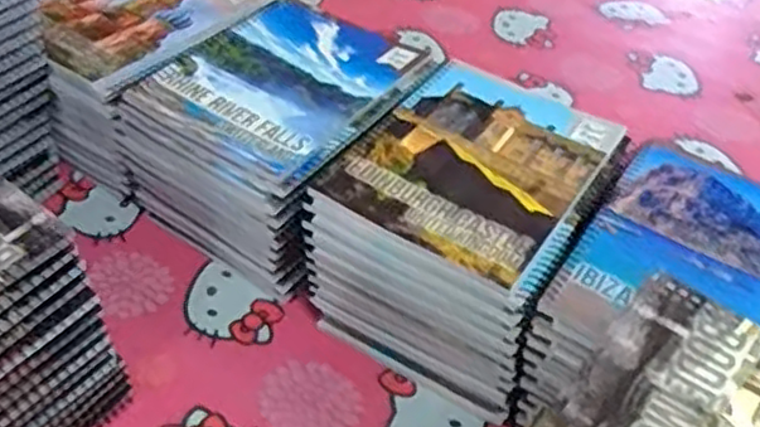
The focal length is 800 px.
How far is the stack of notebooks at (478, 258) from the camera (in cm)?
58.8
